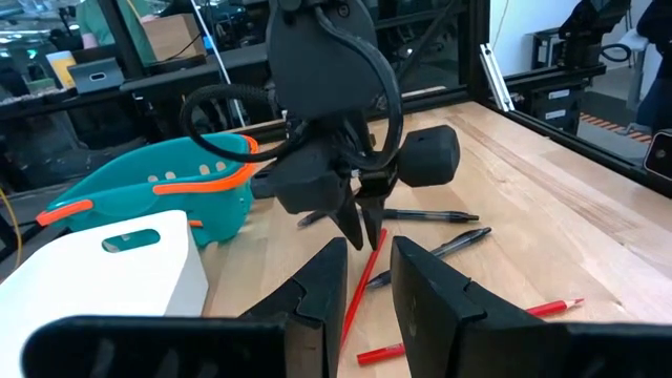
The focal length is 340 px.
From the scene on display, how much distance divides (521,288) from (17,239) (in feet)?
10.643

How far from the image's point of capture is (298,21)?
0.588 ft

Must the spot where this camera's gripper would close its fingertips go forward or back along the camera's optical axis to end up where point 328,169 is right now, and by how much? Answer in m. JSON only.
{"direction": "forward", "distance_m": 0.122}

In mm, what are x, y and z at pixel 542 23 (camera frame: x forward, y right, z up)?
(3285, 1986, 1649)

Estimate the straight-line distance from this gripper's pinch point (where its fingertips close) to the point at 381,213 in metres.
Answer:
0.215

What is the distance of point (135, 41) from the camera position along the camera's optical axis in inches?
41.45

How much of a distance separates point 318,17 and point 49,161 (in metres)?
3.795

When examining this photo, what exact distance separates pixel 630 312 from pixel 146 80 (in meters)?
1.229

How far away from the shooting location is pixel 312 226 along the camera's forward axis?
1.395ft

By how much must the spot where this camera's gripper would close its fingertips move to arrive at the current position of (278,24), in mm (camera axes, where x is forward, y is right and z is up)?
(70, -42, 108)

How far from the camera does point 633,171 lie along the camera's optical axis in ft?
1.284

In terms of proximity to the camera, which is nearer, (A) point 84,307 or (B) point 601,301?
(B) point 601,301

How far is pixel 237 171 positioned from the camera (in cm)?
38.6

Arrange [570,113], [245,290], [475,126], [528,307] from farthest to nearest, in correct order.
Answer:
[570,113]
[475,126]
[245,290]
[528,307]

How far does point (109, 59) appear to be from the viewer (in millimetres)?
1636

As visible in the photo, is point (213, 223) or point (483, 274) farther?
point (213, 223)

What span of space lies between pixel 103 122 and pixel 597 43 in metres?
2.837

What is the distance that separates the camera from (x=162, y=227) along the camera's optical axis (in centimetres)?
33.8

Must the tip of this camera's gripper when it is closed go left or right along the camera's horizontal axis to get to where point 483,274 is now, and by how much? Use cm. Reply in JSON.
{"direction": "right", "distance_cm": 11.9}

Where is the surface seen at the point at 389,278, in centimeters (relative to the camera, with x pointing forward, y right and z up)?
(31.7, 4.7, -8.1)

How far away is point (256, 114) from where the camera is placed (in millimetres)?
1070

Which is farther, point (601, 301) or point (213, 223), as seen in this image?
point (213, 223)

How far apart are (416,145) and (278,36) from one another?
5.01 inches

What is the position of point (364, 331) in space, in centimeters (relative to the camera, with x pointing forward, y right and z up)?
(27.5, 2.1, -11.3)

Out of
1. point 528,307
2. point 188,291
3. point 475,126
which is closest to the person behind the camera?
point 528,307

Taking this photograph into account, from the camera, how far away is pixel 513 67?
11.317 feet

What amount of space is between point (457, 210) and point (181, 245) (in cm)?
29.8
